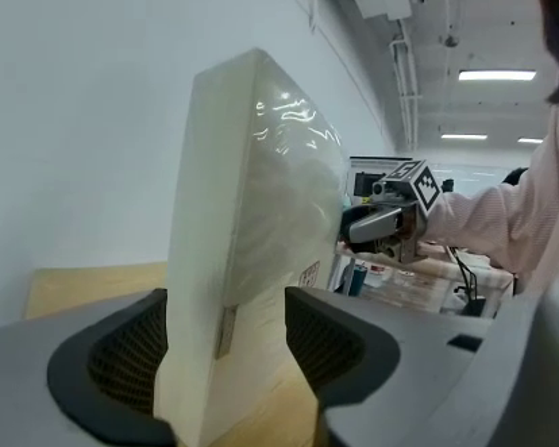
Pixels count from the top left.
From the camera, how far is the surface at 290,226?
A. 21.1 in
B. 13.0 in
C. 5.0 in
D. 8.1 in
C.
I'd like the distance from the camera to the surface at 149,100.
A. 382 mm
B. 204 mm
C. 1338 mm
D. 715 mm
A.
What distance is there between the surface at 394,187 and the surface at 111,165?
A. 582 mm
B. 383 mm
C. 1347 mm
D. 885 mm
A.
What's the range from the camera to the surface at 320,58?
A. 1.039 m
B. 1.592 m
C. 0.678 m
A.
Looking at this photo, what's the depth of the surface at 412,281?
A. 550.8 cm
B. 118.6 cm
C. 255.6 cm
C.
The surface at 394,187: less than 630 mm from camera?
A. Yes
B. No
A.
